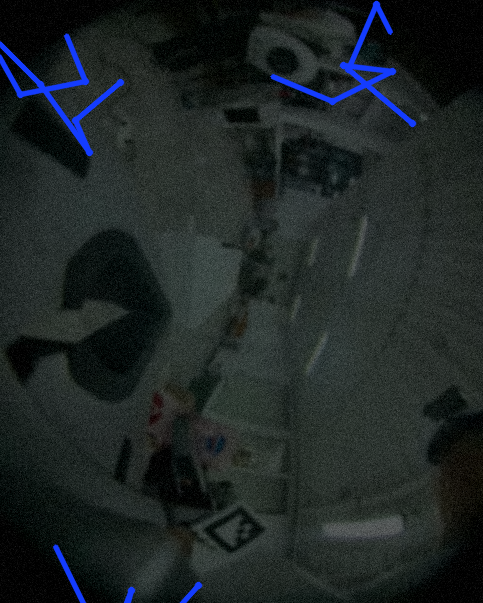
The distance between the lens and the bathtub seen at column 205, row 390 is 277 cm.
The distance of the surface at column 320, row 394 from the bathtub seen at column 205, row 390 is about 256 cm.
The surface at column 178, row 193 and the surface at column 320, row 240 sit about 596 cm from each other.
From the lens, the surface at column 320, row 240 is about 530 cm away.
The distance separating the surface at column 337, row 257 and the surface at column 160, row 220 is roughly 435 cm.
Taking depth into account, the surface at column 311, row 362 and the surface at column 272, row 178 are 468 cm apart.
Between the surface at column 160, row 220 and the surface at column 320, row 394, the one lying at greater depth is the surface at column 320, row 394.
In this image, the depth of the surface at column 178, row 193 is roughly 119 cm.
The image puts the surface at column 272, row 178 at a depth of 289 cm.
